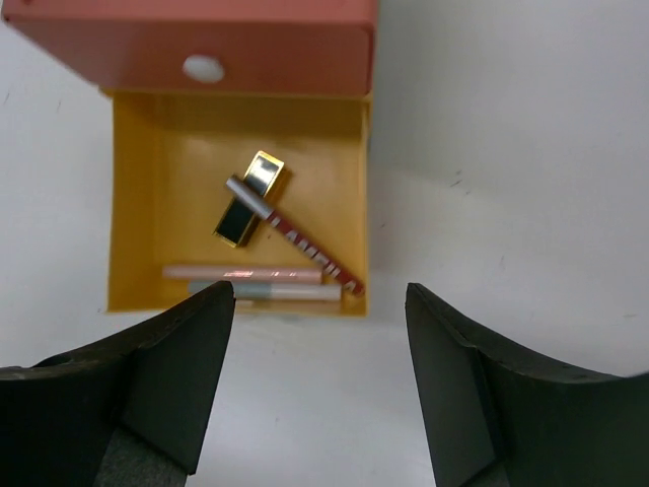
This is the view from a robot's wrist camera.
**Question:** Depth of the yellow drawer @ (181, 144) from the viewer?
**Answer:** Around 33.5 cm.

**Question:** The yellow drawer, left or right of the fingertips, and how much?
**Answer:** About 12.4 cm to the left, I think.

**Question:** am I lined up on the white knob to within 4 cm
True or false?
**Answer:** false

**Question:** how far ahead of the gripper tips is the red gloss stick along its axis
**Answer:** About 9.7 cm, forward only.

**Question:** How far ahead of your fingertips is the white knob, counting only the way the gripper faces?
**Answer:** 13.1 cm in the pointing direction.

